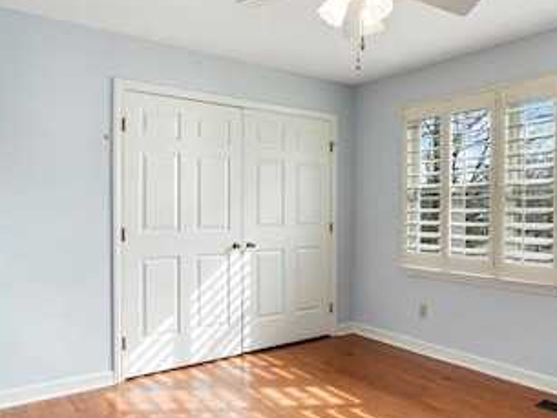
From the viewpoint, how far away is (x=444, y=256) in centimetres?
410

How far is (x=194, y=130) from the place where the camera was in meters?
4.31

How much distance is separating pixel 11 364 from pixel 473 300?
3266mm

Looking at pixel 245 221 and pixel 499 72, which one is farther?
pixel 245 221

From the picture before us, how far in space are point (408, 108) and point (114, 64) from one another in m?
2.41

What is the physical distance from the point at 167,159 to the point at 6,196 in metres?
1.09

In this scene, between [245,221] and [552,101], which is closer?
[552,101]

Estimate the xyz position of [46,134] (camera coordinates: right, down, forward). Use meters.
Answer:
(-1.52, -0.51, 3.75)

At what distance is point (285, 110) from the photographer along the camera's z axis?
4742 millimetres

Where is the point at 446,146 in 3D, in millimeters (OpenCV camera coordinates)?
(1427, -524, 4084)

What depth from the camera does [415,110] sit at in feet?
14.4

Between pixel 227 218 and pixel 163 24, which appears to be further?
pixel 227 218

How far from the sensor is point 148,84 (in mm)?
4091

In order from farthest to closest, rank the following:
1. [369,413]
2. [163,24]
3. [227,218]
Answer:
[227,218] → [163,24] → [369,413]

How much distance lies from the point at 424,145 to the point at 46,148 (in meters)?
2.89

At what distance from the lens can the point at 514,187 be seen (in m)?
3.47

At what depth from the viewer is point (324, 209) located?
16.6 feet

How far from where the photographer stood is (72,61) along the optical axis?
12.6ft

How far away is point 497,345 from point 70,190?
3.31 metres

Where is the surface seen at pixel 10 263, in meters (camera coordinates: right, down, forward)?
(-1.68, 0.35, 3.63)

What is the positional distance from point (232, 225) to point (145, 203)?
764 millimetres

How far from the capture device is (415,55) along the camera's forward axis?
406 cm

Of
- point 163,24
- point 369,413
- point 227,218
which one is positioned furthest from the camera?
point 227,218
